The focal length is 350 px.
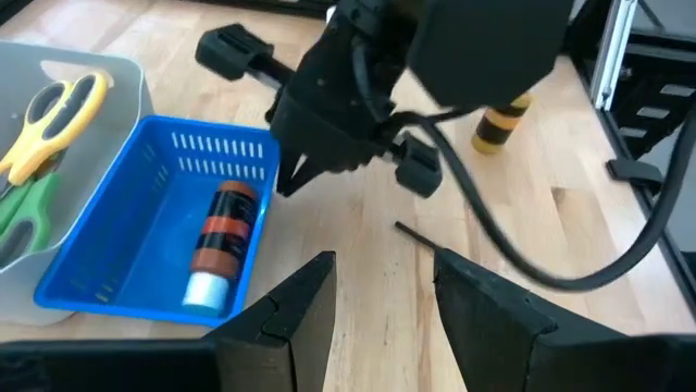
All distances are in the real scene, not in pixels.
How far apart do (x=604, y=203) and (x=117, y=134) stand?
47.1 centimetres

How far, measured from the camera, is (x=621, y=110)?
0.564m

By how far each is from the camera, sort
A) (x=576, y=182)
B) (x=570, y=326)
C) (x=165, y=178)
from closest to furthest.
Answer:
(x=570, y=326), (x=165, y=178), (x=576, y=182)

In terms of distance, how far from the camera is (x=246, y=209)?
0.268 meters

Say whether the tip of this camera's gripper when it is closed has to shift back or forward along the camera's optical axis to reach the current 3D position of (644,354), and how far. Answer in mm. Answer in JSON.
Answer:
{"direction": "back", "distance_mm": 71}

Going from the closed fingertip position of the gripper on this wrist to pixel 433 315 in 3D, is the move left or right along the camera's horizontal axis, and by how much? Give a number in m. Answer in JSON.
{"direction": "right", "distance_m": 0.052}

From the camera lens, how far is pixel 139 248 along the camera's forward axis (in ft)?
0.878

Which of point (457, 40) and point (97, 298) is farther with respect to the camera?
point (97, 298)

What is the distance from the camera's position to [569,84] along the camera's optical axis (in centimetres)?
46.3

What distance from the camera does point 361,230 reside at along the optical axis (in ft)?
0.990

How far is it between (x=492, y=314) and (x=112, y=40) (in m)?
0.507

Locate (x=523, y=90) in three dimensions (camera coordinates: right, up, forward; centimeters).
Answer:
(7.3, 4.6, 14.8)

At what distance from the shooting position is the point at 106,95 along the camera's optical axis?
0.956 ft

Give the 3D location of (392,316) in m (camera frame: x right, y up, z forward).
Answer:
(0.031, -0.087, 0.262)

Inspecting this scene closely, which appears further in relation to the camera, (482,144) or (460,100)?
(482,144)

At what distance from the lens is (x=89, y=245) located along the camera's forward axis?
0.728ft

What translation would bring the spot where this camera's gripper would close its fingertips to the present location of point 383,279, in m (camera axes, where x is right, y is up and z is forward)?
(0.015, -0.044, 0.169)

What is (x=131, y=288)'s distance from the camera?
0.826 feet

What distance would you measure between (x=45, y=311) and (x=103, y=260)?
0.042 m

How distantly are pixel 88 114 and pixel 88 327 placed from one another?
152 mm

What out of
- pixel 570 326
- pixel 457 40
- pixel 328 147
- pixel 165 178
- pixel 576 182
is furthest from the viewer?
pixel 576 182

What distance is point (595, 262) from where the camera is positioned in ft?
1.008

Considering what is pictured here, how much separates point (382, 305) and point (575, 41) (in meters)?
0.477

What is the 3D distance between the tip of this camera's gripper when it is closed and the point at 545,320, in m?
0.053

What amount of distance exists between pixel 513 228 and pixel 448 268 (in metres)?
0.259

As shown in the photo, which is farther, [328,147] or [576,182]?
[576,182]

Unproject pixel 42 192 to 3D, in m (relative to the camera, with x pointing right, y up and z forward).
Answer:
(-0.221, 0.005, 0.250)
